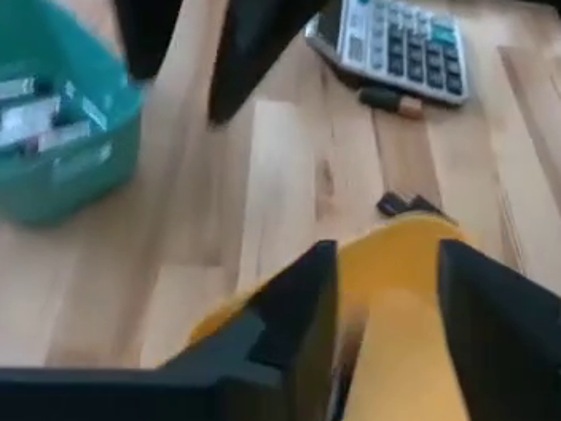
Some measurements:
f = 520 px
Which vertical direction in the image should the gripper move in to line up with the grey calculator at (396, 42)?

up

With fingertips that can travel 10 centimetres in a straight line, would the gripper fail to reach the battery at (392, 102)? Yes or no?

yes

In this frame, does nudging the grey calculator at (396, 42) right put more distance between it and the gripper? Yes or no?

yes

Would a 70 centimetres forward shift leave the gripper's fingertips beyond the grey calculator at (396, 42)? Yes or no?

yes

